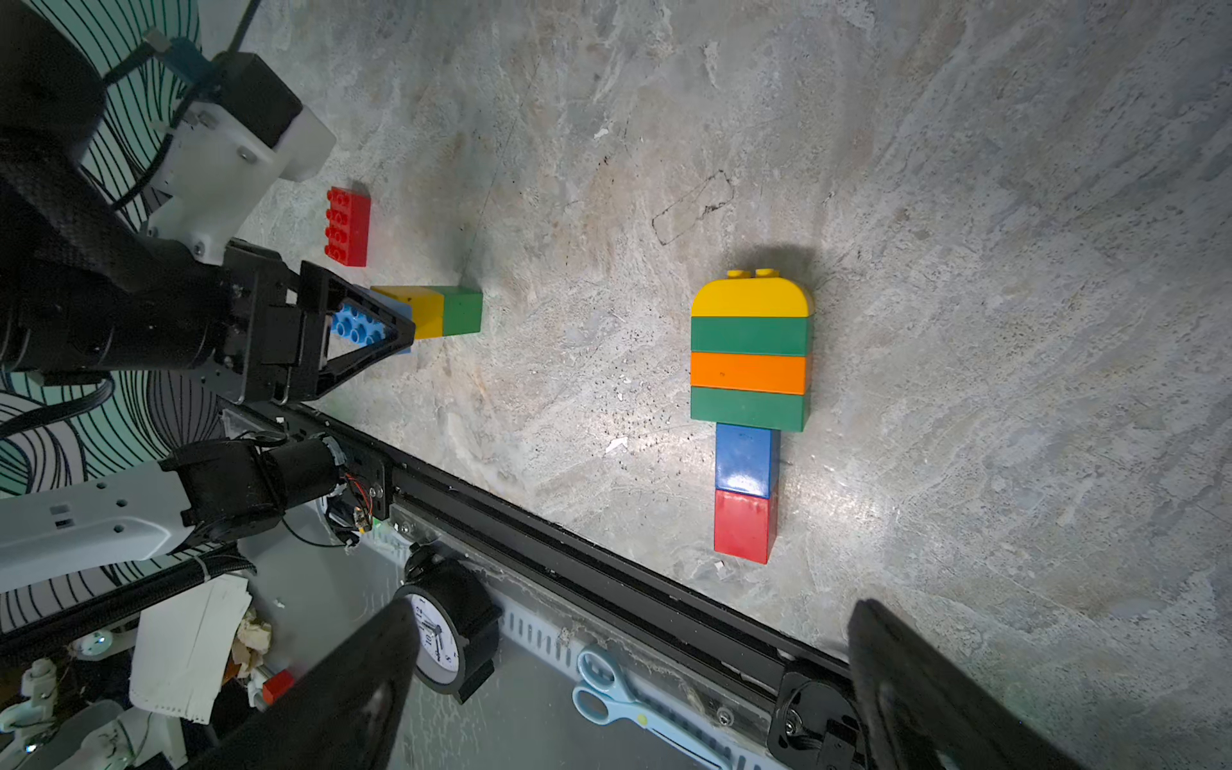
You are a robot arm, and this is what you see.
teleop here, will the red lego brick seen at (746,517) fit between the pads at 25 millimetres open? True or false?

False.

